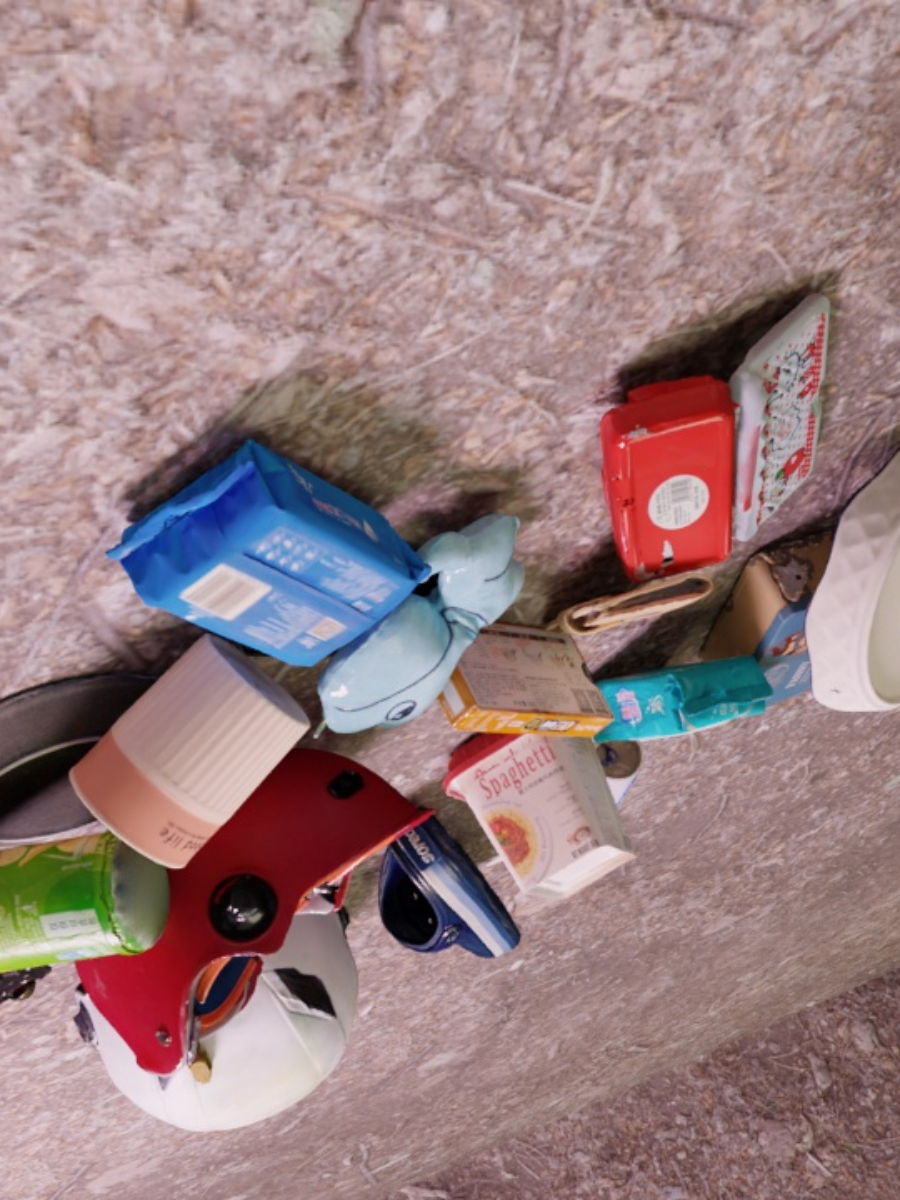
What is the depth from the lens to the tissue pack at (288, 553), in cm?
77.0
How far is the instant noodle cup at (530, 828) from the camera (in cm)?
118.2
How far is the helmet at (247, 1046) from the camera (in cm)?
124.7
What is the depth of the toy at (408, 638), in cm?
88.8
